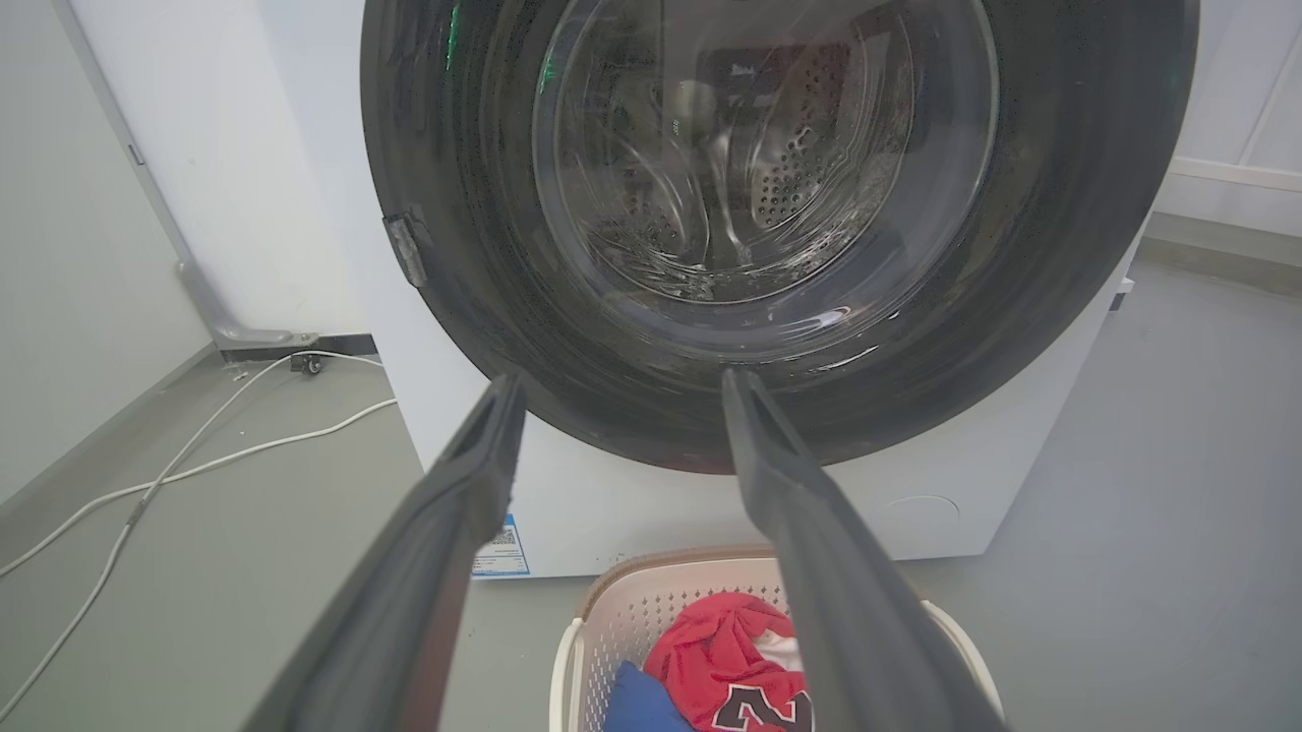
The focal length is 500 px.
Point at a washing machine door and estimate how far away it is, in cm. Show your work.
Pixel: (1068, 204)
Edges: (389, 236), (1133, 236)
Apparent span = 1133 - 389 = 744 px
Real span ~ 48.0 cm
Depth = focal length * real span / apparent span = 500 * 48.0 / 744 = 32.3 cm
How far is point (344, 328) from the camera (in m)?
1.071
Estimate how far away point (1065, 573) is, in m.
0.567
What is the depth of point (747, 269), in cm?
42.3
